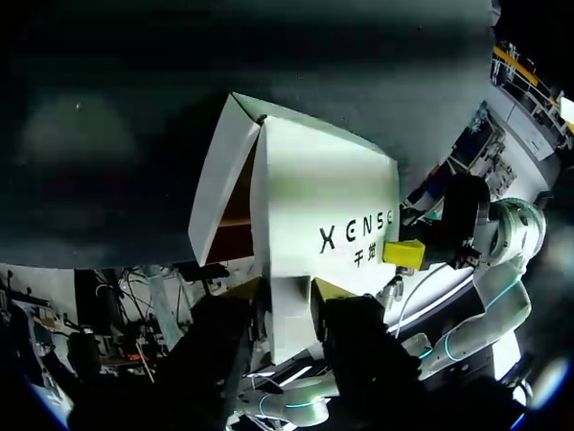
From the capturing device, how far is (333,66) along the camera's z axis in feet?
0.386

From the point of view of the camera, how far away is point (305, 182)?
0.369 ft

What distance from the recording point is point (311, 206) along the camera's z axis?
0.120 m

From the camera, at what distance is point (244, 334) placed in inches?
2.66

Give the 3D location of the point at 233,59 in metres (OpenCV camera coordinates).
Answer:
(-0.031, -0.087, 0.086)

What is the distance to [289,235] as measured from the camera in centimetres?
11.0

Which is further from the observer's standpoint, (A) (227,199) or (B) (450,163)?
(B) (450,163)

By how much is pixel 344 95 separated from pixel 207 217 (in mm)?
148

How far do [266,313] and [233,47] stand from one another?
15.9 cm

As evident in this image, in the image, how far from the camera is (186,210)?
0.163 meters

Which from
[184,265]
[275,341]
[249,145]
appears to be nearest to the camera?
[249,145]

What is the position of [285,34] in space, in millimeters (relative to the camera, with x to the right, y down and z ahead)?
(-2, -107, 84)

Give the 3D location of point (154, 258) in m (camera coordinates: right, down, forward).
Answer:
(-0.149, 0.051, 0.190)

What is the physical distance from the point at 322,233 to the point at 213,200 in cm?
7.5

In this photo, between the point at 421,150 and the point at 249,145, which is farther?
the point at 421,150

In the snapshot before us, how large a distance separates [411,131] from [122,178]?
0.357 metres

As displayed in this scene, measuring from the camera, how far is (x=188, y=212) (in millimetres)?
166

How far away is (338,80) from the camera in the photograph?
130mm

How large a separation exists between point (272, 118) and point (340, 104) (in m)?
0.089

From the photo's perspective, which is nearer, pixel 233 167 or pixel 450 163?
pixel 233 167

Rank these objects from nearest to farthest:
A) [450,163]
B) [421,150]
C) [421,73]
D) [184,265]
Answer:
1. [421,73]
2. [421,150]
3. [184,265]
4. [450,163]

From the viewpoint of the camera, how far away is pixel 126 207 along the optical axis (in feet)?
0.405

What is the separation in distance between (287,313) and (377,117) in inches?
8.23
